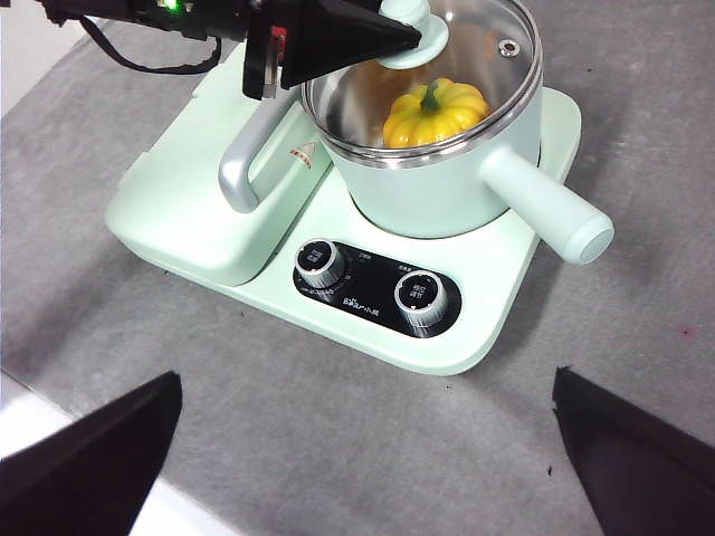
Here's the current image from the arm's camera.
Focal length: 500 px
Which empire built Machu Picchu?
The Inca Empire
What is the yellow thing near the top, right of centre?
It is a small yellow-orange pumpkin with a green stem.
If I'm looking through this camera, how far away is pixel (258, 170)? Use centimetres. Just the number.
38.5
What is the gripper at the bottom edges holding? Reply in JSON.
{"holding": null}
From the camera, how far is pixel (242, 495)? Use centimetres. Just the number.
36.9
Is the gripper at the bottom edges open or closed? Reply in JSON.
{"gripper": "open"}
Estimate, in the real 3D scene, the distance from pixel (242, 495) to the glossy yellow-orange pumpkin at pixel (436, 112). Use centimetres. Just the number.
31.1
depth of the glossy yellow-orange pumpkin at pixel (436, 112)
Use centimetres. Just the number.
36.0
